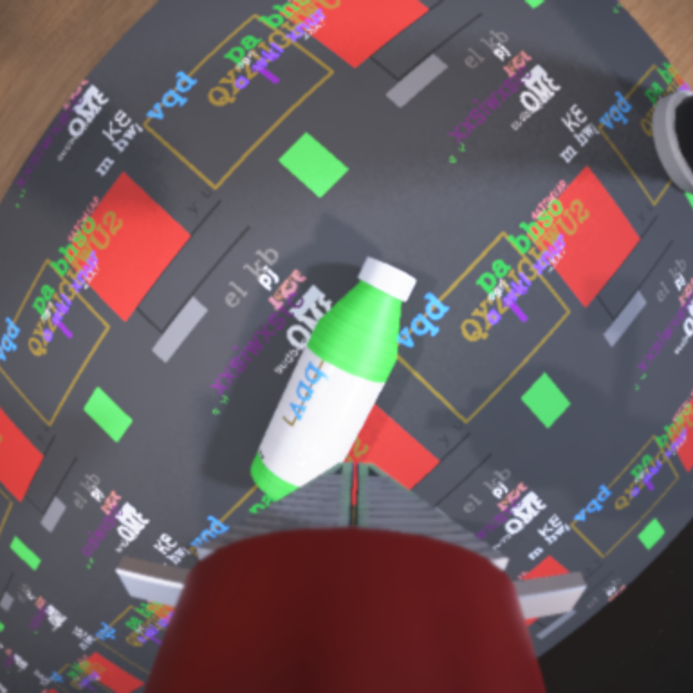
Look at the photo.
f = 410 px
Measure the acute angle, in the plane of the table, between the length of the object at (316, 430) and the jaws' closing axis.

Approximately 66°

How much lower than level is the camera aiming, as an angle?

Approximately 78°

